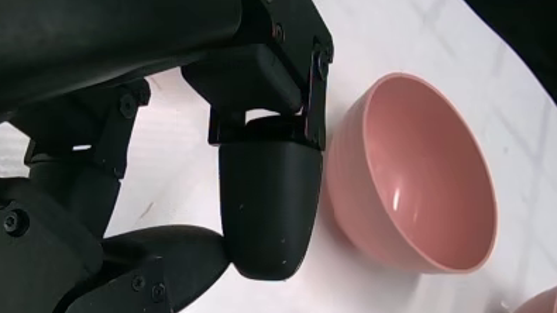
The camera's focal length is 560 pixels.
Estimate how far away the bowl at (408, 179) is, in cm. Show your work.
Actual span ≈ 12.1 cm
Edge pixels: (345, 116), (487, 259)
Span in pixels = √((487 − 345)² + (259 − 116)²) = 202 px
Distance = focal length × actual span ÷ span in pixels = 560 × 12.1 ÷ 202 = 33.5 cm
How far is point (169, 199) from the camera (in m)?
0.264
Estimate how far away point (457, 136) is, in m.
0.356
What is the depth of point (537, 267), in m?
0.476
